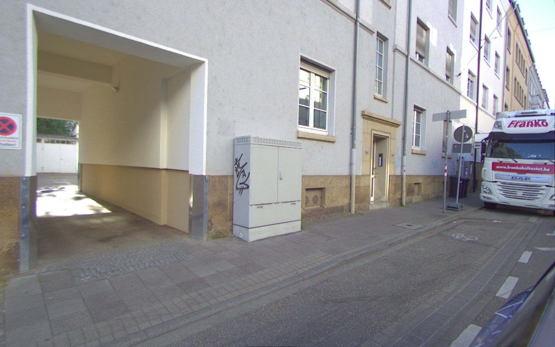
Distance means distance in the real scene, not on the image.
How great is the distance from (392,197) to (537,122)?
5557 millimetres

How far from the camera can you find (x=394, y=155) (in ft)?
33.6

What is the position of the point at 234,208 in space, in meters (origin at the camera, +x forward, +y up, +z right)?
(5.49, -0.70, -0.74)

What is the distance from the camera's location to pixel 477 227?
7.36 meters

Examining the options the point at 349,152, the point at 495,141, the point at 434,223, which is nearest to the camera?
the point at 434,223

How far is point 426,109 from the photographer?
1240 centimetres

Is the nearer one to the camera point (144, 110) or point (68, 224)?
point (68, 224)

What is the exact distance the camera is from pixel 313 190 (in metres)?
7.43

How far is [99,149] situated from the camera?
10.1m

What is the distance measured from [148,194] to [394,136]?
324 inches

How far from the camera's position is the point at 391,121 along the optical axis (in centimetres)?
991

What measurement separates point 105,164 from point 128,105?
3.11m

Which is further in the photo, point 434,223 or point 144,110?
point 434,223

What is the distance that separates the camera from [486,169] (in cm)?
1081

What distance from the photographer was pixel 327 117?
7821 millimetres

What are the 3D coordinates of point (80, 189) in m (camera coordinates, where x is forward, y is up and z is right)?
(12.69, -0.82, -8.56)

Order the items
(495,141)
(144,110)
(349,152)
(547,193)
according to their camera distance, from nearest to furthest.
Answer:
(144,110) < (349,152) < (547,193) < (495,141)

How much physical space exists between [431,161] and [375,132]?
5.18 meters

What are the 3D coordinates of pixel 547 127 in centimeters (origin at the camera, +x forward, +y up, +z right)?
(972, 137, 926)

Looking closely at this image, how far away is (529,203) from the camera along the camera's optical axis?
32.5 ft

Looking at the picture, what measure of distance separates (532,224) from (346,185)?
540cm

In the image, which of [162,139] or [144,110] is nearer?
[162,139]

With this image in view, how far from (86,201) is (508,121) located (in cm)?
1501
